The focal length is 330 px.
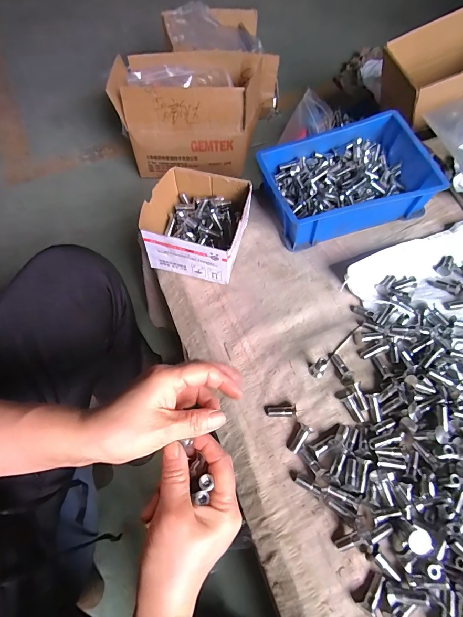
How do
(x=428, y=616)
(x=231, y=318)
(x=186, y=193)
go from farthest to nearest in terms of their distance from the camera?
(x=186, y=193) → (x=231, y=318) → (x=428, y=616)

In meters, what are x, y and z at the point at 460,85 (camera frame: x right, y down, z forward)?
(0.500, -0.488, 0.711)

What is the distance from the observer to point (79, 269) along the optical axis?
1.292 feet

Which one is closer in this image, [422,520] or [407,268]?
[422,520]

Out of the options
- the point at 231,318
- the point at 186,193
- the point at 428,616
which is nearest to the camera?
the point at 428,616

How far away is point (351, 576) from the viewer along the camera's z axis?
0.329 meters

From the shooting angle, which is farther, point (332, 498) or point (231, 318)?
point (231, 318)

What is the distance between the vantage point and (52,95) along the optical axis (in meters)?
1.372

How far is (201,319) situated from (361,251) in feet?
0.944

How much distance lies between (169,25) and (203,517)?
58.69 inches

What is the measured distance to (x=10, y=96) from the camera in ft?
4.440

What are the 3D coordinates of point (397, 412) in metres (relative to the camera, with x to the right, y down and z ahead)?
(0.206, 0.129, 0.405)

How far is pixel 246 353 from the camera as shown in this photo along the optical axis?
45.0 centimetres

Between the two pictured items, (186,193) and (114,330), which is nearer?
(114,330)

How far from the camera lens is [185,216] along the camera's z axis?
521 mm

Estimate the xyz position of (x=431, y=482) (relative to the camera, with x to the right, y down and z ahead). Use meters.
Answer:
(0.218, 0.190, 0.356)

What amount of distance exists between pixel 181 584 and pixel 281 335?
30.9cm

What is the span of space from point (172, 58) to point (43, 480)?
1.145 m

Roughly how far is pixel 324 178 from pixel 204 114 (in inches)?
22.35

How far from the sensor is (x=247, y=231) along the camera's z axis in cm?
56.0

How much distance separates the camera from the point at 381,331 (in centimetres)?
45.7

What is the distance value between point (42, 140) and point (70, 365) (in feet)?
4.104

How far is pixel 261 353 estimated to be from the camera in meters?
0.453
